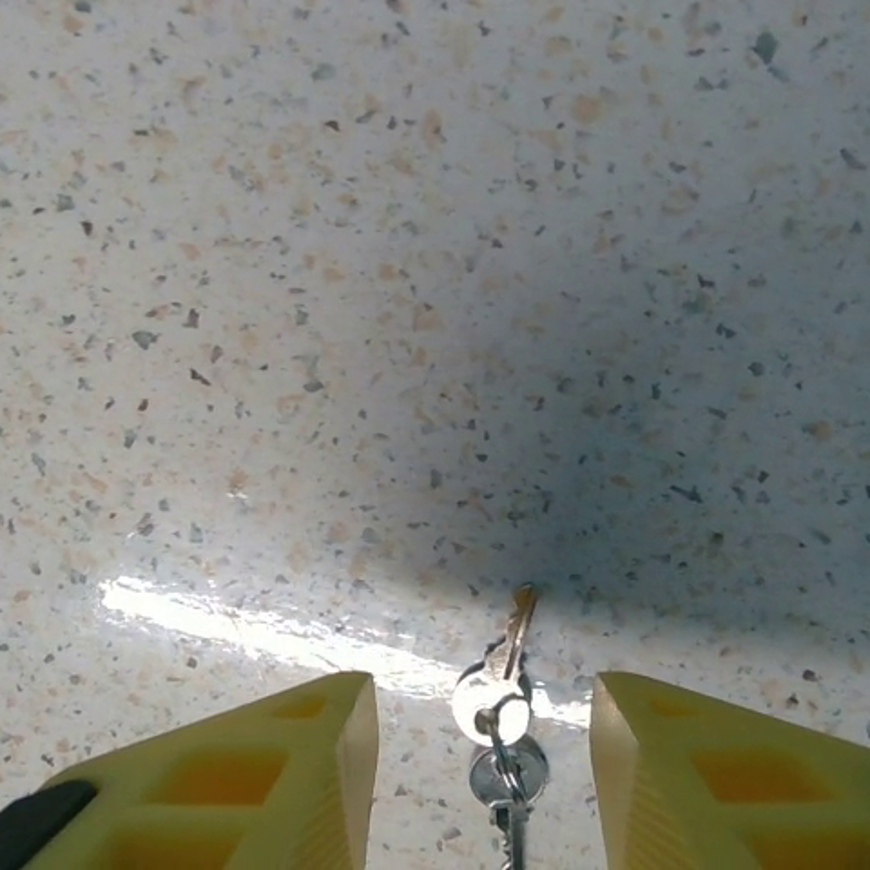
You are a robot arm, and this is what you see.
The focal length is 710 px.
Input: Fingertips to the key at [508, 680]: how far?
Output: Around 3.5 centimetres
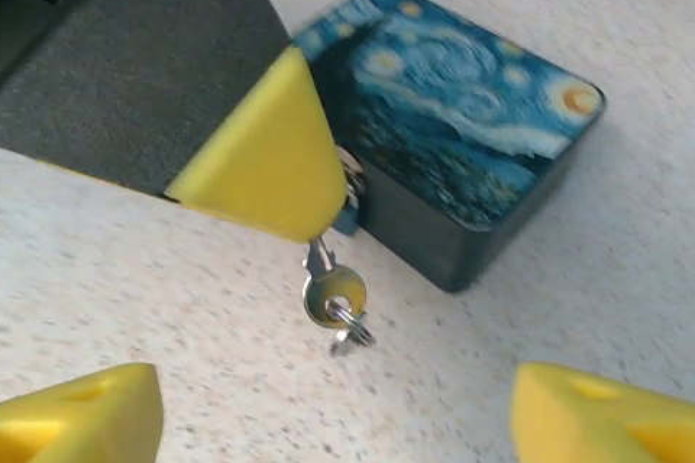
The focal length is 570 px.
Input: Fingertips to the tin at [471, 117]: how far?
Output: Around 23.8 centimetres
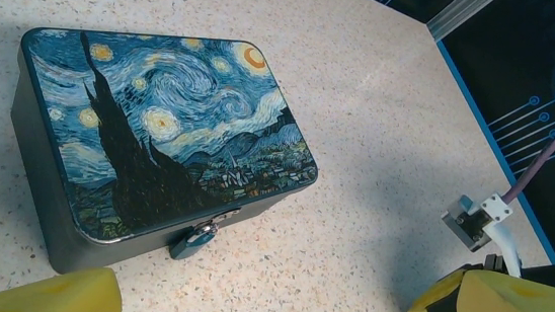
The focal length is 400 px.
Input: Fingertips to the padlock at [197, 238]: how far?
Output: Around 18.2 centimetres
